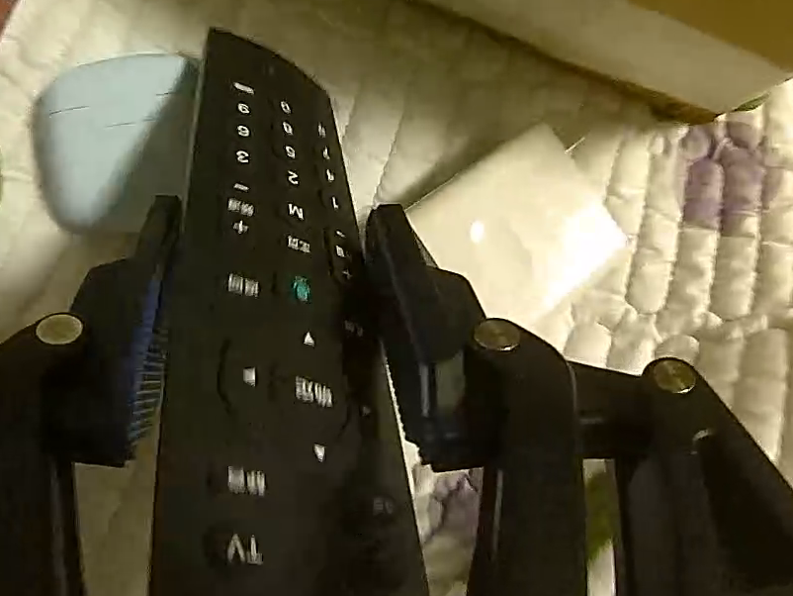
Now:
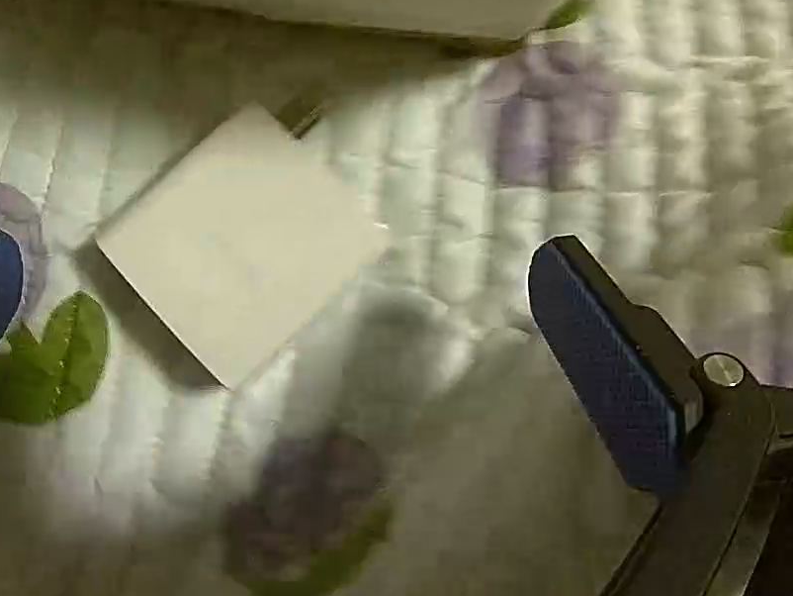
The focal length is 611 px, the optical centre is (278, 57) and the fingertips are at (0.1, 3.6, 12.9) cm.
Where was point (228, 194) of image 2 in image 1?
[520, 195]
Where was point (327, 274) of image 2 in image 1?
[583, 274]
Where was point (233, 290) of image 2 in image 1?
[514, 271]
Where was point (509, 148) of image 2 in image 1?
[697, 197]
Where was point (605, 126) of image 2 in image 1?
[765, 192]
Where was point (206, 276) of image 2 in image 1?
[496, 257]
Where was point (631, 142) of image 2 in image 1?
[785, 207]
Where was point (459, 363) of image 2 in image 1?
[647, 358]
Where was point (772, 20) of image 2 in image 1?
out of view
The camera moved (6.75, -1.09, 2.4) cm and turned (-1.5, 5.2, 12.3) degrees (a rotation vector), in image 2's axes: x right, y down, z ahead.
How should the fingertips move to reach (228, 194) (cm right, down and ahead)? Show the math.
Same point in image 1: (520, 195)
Lens distortion: too large to triangulate
Estimated depth ~ 13.3 cm
Right of the camera = (x - centre x) * depth / focal length = (228 - 278) * 13.3 / 611 = -1.1 cm
Down from the camera = (y - centre y) * depth / focal length = (194 - 57) * 13.3 / 611 = 3.0 cm
Offset = (right, down, depth) - fingertips = (-1.1, 3.0, 13.3) - (0.1, 3.6, 12.9) = (-1.2, -0.6, 0.4) cm
Would the fingertips close on that exact spot? maybe
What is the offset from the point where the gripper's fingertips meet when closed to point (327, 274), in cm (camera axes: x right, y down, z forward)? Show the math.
Same point in image 1: (583, 274)
Lens distortion: too large to triangulate
Estimated depth ~ 12.5 cm
Right of the camera ~ 1.0 cm
Down from the camera ~ 4.7 cm
Offset = (right, down, depth) - fingertips = (1.0, 4.7, 12.5) - (0.1, 3.6, 12.9) = (0.9, 1.1, -0.4) cm
Would the fingertips close on that exact spot? yes
